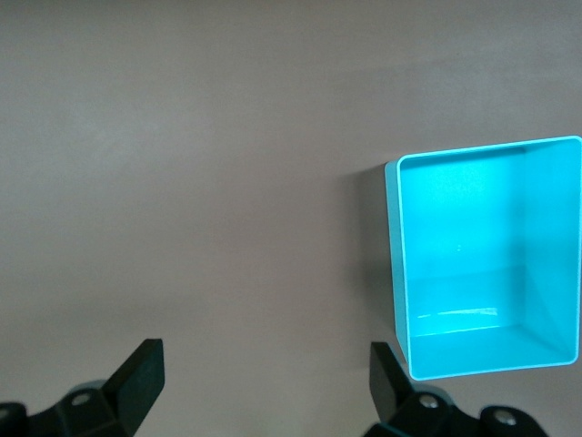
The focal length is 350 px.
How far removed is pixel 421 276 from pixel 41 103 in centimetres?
65.7

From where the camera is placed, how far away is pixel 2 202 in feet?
1.83

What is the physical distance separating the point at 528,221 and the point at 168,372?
0.66 metres

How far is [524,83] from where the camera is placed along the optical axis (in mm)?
529

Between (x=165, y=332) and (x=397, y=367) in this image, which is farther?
(x=165, y=332)

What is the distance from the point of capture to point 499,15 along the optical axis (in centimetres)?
51.2

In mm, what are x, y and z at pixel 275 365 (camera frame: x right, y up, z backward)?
(-31, -253, -610)

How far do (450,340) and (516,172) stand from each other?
292 millimetres

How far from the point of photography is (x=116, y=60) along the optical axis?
51.9 centimetres

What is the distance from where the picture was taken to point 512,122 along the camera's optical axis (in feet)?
1.77

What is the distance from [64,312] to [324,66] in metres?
0.58

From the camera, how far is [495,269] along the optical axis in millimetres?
581

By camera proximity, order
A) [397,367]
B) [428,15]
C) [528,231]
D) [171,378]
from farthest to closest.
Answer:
1. [171,378]
2. [528,231]
3. [428,15]
4. [397,367]

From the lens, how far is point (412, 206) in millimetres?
562

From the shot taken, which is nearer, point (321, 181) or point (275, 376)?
point (321, 181)

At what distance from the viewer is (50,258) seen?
1.879 ft

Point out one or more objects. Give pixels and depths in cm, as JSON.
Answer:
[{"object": "bin", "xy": [397, 273], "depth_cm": 53.6}]

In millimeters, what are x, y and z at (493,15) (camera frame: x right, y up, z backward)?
(294, 301, -512)
